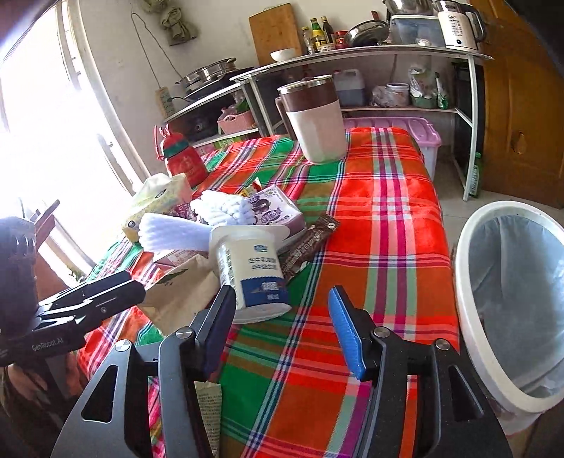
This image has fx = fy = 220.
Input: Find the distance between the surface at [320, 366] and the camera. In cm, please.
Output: Maybe 12.8cm.
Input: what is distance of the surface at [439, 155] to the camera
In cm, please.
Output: It's roughly 100.5cm from the lens.
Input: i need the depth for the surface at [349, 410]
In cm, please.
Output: Roughly 9.9cm.
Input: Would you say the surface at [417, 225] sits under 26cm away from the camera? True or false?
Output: true
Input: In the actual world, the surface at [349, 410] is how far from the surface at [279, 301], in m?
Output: I'd say 0.091m.
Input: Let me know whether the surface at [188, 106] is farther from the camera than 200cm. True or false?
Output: false
